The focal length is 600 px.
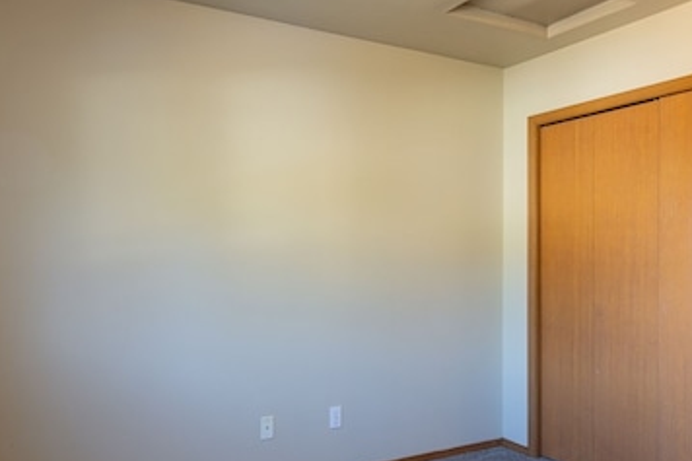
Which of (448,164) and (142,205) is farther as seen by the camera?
(448,164)

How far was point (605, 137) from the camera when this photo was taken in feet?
10.5

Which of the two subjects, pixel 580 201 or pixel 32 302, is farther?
pixel 580 201

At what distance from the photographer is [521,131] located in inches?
145

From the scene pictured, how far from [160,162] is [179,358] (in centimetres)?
91

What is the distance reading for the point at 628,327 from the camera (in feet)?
10.0

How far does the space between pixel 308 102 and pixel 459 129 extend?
1.00 m

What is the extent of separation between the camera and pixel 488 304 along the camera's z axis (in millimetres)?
3716

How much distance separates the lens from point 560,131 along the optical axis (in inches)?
137

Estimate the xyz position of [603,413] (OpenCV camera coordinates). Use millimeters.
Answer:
(1391, 987, 3154)

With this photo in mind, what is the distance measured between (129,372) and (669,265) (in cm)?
258

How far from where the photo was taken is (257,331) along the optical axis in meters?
3.01

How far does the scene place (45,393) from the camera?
8.40ft

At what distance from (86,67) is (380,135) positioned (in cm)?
150

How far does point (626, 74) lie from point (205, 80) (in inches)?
83.0

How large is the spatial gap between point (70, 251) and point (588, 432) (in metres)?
2.78

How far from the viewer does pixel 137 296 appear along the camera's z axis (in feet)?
8.99

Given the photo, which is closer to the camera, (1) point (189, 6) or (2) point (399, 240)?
(1) point (189, 6)

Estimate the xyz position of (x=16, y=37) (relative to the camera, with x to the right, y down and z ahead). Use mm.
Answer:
(-1344, -783, 2577)

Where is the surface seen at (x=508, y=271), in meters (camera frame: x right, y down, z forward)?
(1.02, 0.26, 3.74)

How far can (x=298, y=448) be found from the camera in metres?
3.09
